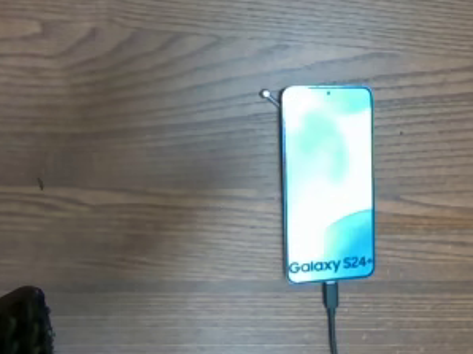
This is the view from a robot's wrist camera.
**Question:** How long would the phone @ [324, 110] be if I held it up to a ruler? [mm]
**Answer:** 156mm

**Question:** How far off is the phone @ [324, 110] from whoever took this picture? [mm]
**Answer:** 413mm

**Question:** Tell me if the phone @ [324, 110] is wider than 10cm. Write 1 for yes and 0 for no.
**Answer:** 0

